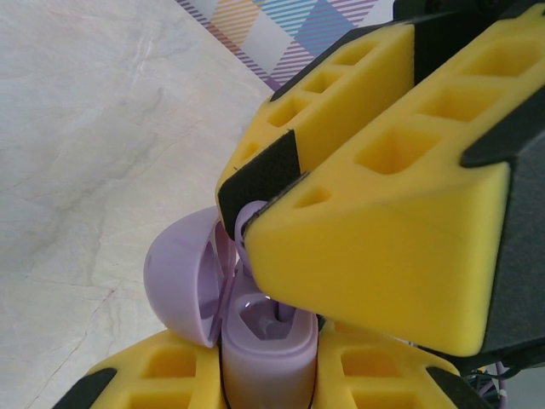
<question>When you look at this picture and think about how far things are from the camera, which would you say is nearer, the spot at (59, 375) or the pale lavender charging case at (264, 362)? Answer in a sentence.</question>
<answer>Comparing how far the spot at (59, 375) and the pale lavender charging case at (264, 362) are from the camera, the nearer is the pale lavender charging case at (264, 362).</answer>
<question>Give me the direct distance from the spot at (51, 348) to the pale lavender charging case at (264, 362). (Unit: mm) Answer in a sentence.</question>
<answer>Between the spot at (51, 348) and the pale lavender charging case at (264, 362), the distance is 222 millimetres.</answer>
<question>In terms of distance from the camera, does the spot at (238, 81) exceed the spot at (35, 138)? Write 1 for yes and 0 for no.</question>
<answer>1</answer>
